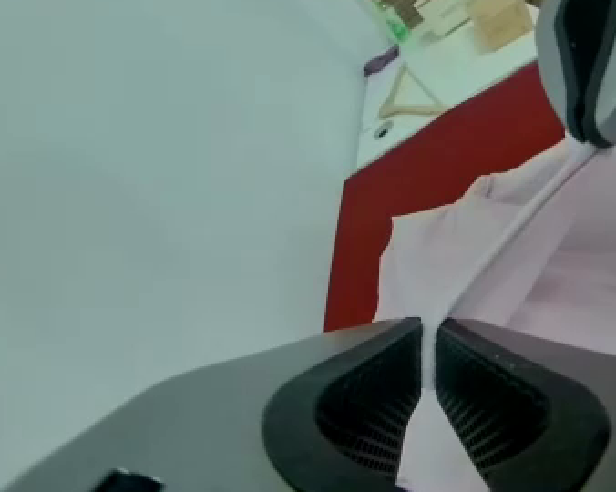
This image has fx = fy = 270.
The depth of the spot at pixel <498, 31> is 37.0 centimeters.
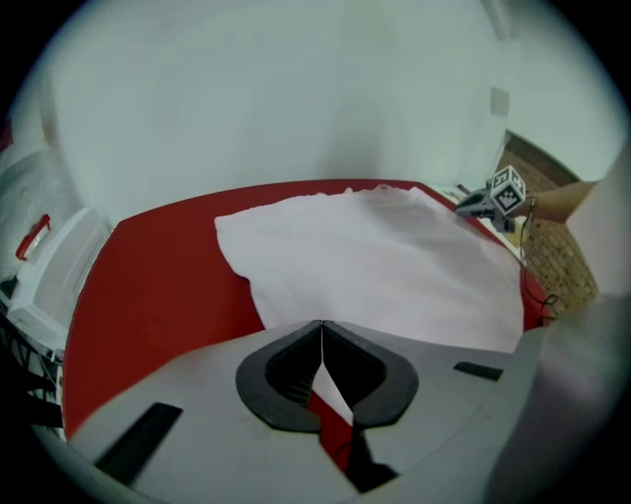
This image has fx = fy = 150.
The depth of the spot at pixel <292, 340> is 7.7 centimeters.
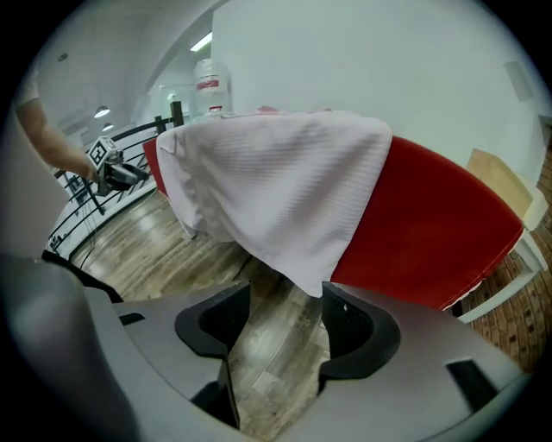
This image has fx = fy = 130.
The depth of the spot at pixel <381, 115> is 49.4 centimeters.
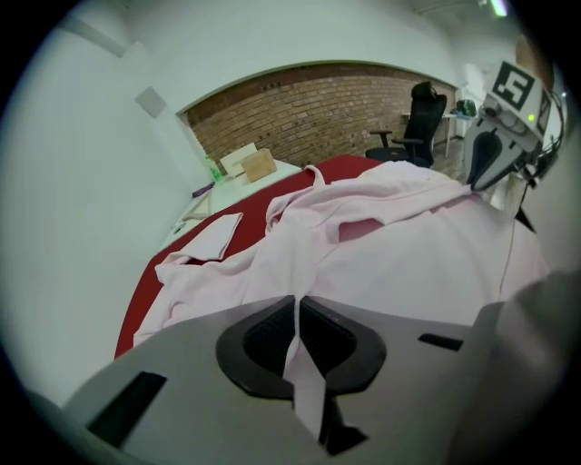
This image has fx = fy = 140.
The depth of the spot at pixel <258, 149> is 114.3 centimeters.
